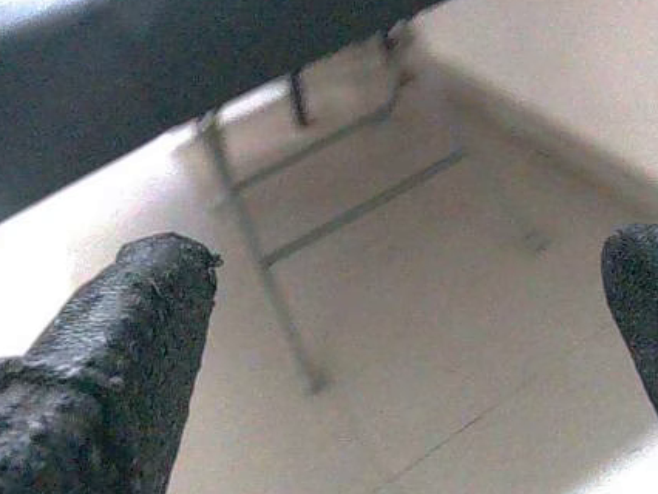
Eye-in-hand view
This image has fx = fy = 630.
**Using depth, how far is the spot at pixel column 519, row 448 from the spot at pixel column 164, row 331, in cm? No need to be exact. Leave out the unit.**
84

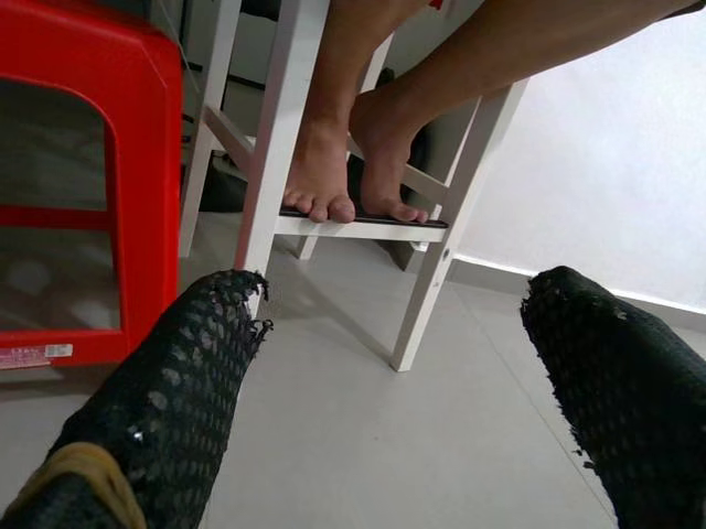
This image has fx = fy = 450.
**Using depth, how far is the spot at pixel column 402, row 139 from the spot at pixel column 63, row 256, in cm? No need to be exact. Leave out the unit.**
66

